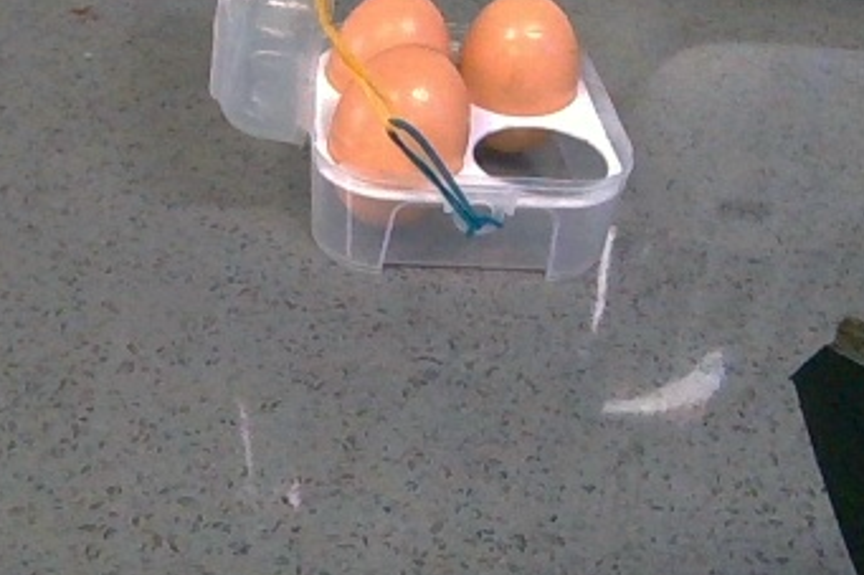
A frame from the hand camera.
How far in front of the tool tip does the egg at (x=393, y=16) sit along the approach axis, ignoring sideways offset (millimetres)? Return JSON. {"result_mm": 238}
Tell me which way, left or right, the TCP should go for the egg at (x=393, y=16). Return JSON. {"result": "right"}
